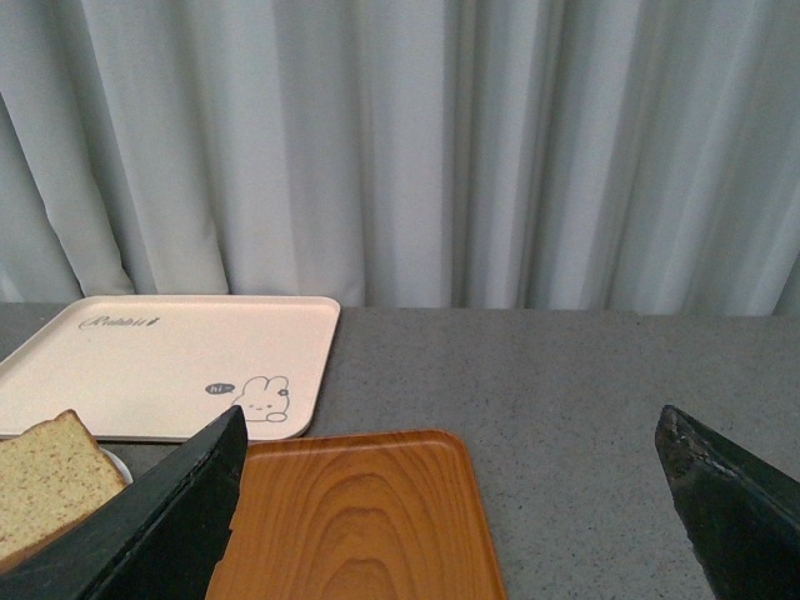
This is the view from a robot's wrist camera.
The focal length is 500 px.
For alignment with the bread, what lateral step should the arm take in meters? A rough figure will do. 0.26 metres to the left
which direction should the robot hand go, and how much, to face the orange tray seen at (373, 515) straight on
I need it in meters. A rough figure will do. 0.03 metres to the left, 0.28 metres down
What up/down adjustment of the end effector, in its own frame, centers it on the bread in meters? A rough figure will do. 0.22 metres down
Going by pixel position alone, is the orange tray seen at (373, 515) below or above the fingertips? below
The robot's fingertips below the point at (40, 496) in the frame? no
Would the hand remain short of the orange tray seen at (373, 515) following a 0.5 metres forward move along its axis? no
